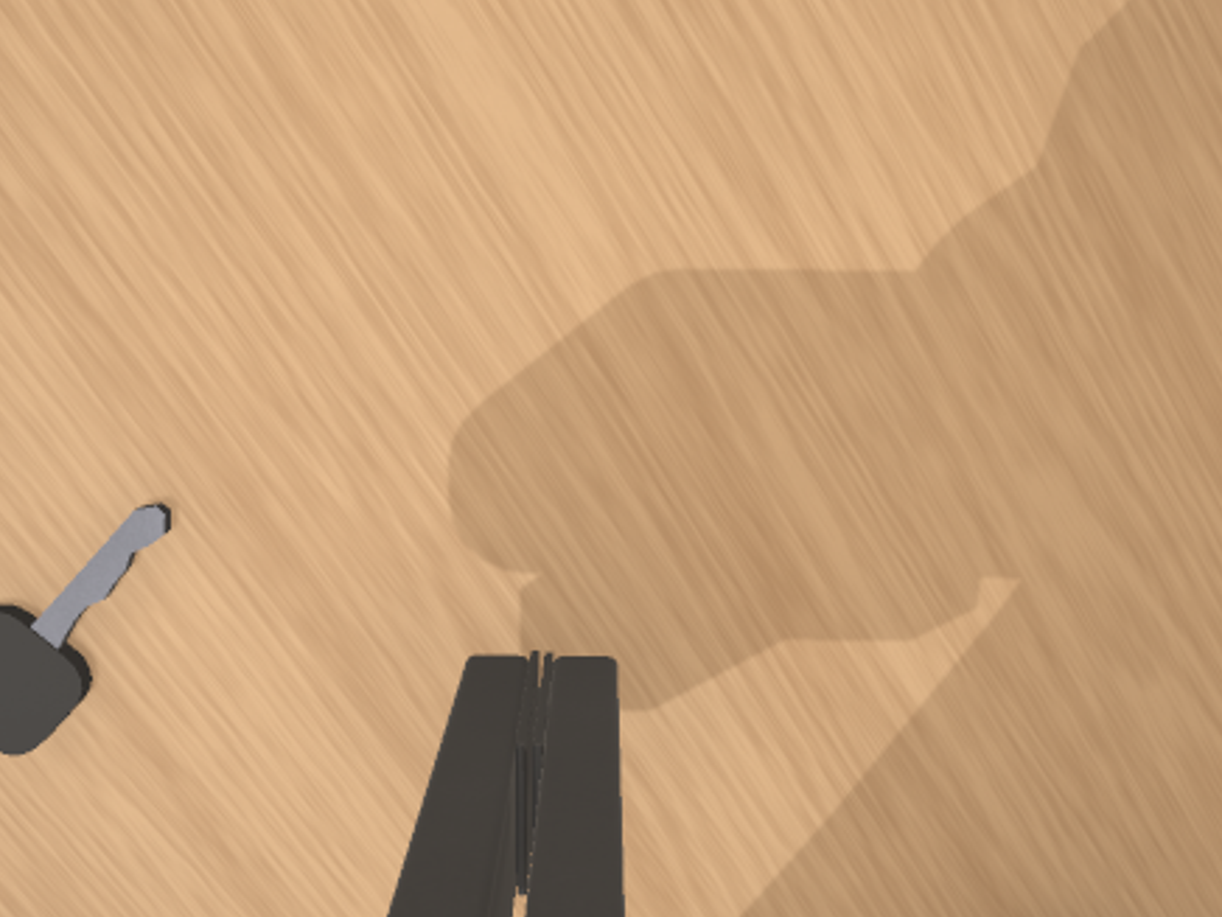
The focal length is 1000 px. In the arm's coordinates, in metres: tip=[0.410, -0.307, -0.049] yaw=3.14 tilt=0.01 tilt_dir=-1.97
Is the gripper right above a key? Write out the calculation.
Key: pixel (35, 651)
Where the gripper would land: (547, 673)
Gap right in the image ≈ -0.088 m
Gap up in the image ≈ 0.004 m
Image right, in the arm's axes = (cos(yaw), sin(yaw)) = (cos(3.14), sin(3.14)) = (-1.000, 0.002)
Image up, in the arm's axes = (-sin(yaw), cos(yaw)) = (-0.002, -1.000)
Move = gap right · image right + gap up · image up = -0.088 · (-1.000, 0.002) + 0.004 · (-0.002, -1.000) = (0.088, -0.004) m
New position = tip + move = (0.410, -0.307) + (0.088, -0.004) = (0.498, -0.311) m
Length of the move = √(0.088² + (-0.004)²) = 0.088 m
Lined up (within 0.02 m)? 0.088 ≥ 0.02, so no
